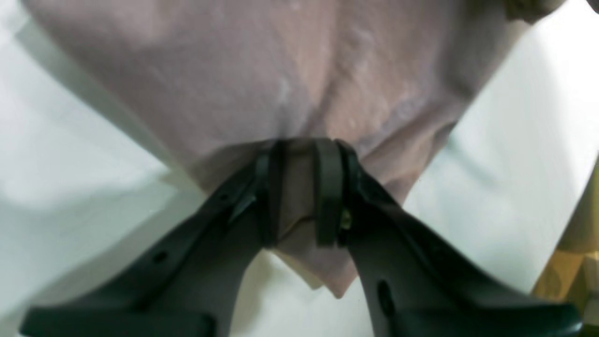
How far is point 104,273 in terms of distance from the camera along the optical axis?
0.09 meters

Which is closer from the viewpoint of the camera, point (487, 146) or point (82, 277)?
point (82, 277)

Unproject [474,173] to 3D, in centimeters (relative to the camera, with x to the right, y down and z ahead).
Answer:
(12.3, 0.2, 18.3)

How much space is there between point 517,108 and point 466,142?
61 mm

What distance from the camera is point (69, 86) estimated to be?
88 mm

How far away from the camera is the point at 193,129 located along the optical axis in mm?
102

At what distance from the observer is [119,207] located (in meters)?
0.09

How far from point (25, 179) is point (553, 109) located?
335 mm

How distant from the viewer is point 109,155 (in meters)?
0.09

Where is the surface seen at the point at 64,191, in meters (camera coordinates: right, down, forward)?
(-0.084, 0.007, 0.088)

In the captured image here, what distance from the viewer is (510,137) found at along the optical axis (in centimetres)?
19.6

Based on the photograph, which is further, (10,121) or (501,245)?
(501,245)

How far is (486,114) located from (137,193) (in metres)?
0.22

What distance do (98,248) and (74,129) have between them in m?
0.04

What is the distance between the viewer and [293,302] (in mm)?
127

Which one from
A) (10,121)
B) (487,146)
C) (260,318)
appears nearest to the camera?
(10,121)

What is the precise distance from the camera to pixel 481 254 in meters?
0.18
